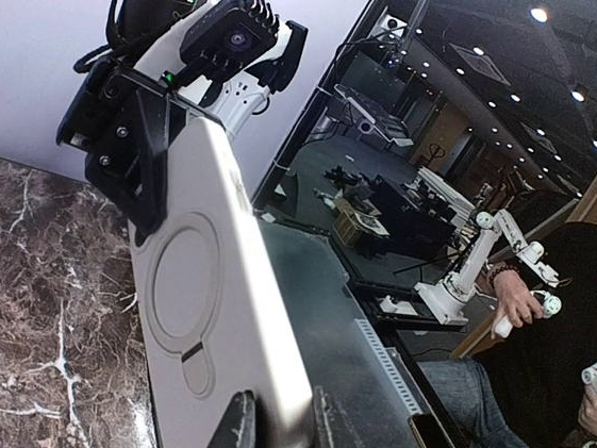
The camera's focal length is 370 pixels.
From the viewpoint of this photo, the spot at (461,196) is 420.8 cm away.
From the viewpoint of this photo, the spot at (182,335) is 12.6 cm away.
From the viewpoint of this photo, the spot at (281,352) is 10.0 cm away.
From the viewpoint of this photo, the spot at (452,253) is 410.5 cm away.
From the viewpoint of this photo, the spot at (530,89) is 394.0 cm away.
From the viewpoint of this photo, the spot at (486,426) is 75.2 cm away.
